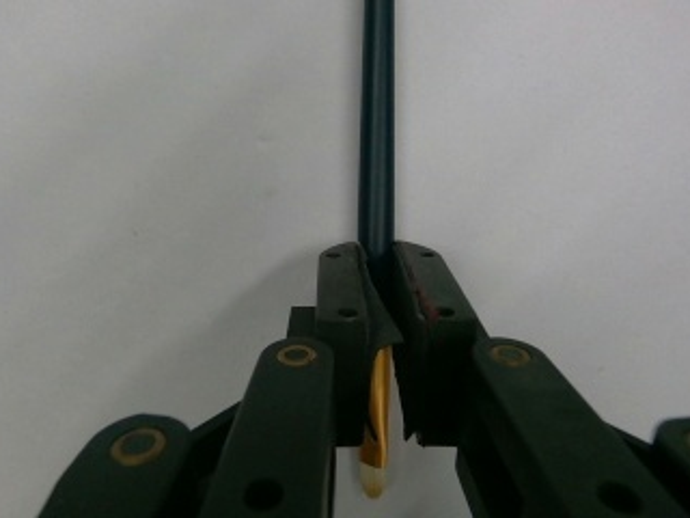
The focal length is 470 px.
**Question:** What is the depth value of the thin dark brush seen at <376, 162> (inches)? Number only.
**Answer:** 4

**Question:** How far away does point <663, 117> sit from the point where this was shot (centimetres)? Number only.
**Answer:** 11

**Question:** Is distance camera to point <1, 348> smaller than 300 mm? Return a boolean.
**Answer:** true

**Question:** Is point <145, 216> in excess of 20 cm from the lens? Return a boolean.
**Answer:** false

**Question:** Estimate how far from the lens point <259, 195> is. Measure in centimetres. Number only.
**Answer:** 11

